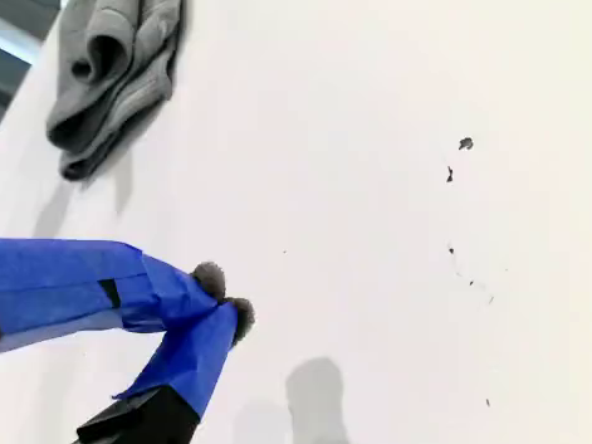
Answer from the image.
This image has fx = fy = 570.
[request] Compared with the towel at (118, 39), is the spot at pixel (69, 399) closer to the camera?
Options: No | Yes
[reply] Yes
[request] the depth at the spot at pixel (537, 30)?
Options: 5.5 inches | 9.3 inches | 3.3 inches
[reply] 5.5 inches
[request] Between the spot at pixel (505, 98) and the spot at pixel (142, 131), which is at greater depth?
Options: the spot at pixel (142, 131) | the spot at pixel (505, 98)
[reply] the spot at pixel (142, 131)
